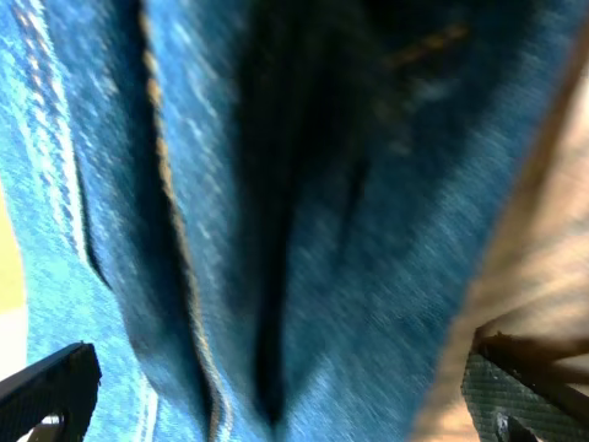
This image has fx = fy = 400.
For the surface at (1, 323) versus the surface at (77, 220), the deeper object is the surface at (1, 323).
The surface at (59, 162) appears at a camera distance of 67 millimeters.
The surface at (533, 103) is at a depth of 60 millimeters.
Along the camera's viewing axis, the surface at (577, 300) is 78 millimeters out.
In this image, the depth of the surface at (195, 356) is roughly 88 millimeters.
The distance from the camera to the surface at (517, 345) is 90 millimeters.
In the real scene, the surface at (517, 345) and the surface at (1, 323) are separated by 351 millimeters, point to point.
